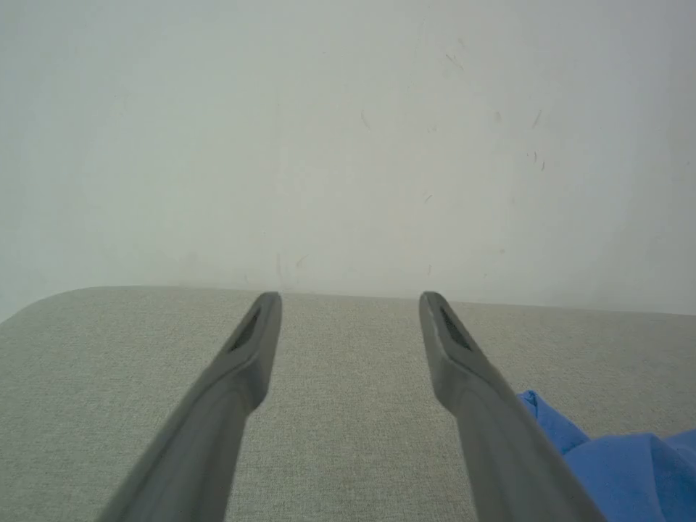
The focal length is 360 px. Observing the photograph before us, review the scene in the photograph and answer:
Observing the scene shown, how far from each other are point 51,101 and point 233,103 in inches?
9.40

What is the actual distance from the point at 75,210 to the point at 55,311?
0.203 m

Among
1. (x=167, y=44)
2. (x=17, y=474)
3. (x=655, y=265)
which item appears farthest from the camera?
(x=655, y=265)

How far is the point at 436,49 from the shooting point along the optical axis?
464 mm

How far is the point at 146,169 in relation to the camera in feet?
1.695

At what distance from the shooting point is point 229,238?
0.578m

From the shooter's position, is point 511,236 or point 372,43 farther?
point 511,236

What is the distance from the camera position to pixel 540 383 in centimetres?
31.6

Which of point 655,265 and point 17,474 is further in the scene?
point 655,265

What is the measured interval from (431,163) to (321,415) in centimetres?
40.2

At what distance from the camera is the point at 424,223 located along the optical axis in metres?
0.585

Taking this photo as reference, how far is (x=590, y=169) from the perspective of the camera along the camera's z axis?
55.7 centimetres

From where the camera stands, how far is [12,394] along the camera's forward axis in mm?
288

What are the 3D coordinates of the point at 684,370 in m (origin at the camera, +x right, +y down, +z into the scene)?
(0.343, 0.113, 0.341)

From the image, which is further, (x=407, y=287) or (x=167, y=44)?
(x=407, y=287)

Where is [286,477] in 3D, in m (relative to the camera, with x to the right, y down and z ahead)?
(-0.039, 0.138, 0.231)

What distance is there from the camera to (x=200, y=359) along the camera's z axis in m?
0.332

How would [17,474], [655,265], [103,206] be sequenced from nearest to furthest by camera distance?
[17,474] → [103,206] → [655,265]

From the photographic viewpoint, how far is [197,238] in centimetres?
57.4

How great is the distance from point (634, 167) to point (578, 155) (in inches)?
4.33

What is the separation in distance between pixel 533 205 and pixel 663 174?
9.32 inches

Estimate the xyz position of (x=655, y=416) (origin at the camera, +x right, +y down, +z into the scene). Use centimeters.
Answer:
(25.9, 13.2, 28.4)

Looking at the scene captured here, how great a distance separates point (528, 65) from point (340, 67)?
26.6cm
